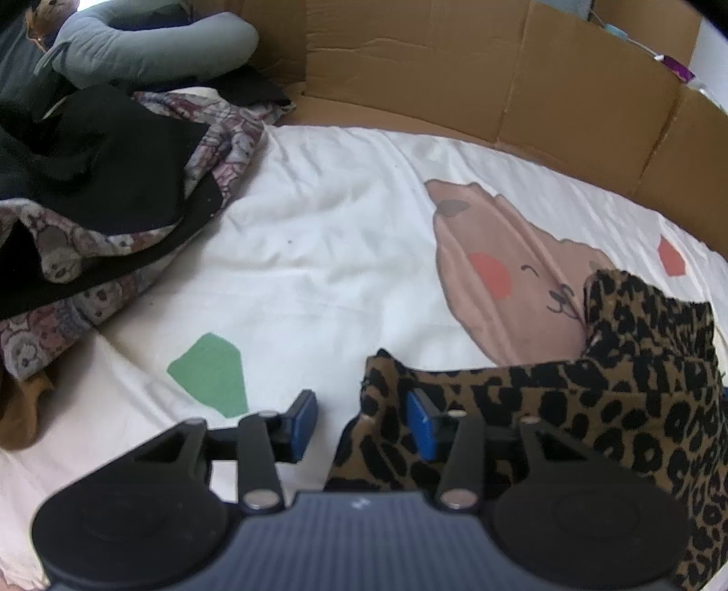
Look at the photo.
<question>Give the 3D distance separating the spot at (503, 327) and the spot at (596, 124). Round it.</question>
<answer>13 in.</answer>
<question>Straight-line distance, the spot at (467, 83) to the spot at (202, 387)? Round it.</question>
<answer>16 in.</answer>
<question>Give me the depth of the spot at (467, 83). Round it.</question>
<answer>12 in.</answer>
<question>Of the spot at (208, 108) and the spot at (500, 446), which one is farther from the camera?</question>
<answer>The spot at (208, 108).</answer>
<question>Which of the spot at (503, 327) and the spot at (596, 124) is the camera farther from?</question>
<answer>The spot at (596, 124).</answer>
